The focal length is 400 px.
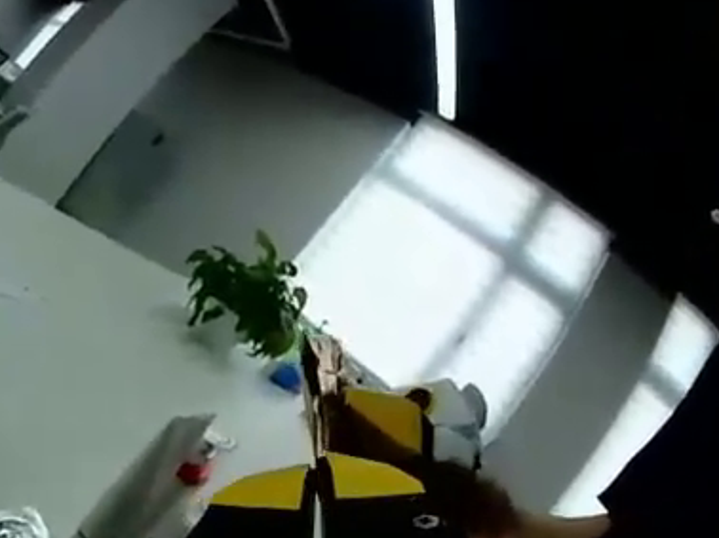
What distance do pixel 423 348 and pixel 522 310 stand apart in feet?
2.312

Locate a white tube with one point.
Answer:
[143, 491]

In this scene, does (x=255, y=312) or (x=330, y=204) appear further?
(x=330, y=204)

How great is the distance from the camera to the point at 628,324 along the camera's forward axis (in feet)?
7.572

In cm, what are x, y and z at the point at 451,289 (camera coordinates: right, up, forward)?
(60.7, -13.4, 259.6)

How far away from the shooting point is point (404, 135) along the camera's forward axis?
2955 millimetres

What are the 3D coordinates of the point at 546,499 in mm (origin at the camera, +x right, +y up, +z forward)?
(1252, -1428, 2065)

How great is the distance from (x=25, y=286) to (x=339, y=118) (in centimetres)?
282.2

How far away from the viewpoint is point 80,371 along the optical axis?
46.2 cm

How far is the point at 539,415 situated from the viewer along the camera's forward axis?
223.9cm

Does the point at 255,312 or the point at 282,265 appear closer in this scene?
the point at 255,312

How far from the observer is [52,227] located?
33.14 inches

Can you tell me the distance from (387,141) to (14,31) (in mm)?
5166

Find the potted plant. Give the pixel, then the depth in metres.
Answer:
[248, 293], 1.052 metres

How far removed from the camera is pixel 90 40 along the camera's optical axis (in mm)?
1988

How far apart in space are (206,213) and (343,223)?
1.048 m

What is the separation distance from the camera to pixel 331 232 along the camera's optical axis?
2813 mm

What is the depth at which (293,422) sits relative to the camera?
1.040 metres
